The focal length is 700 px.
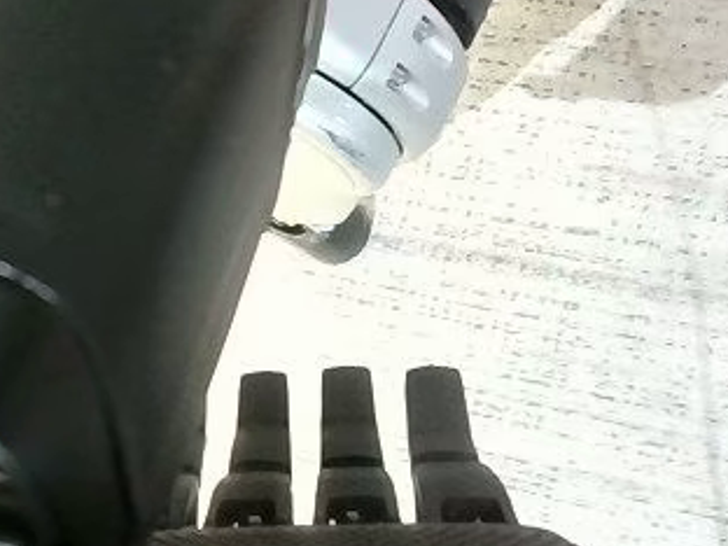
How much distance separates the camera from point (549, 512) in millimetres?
616

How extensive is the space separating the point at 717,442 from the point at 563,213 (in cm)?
22.3

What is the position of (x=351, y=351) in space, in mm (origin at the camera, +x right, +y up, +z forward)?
(-11, -70, 631)

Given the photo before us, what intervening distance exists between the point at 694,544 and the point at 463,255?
0.302 m

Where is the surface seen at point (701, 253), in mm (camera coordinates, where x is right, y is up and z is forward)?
(267, 12, 635)

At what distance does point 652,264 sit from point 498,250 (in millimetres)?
120

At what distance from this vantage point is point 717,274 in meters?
0.633

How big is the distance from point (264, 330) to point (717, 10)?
44.8 cm

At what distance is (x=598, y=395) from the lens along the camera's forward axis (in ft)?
2.052

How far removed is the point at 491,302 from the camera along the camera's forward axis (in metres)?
0.634

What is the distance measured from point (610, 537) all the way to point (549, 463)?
77 millimetres

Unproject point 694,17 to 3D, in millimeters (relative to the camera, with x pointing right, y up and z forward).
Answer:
(259, 202, 653)

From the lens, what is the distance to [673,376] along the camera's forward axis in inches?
24.63

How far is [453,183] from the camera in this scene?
64.4 centimetres

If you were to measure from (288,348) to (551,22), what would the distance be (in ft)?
1.154

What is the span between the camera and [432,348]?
2.068 feet

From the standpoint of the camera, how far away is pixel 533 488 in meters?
0.618

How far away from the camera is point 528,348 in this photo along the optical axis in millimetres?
630
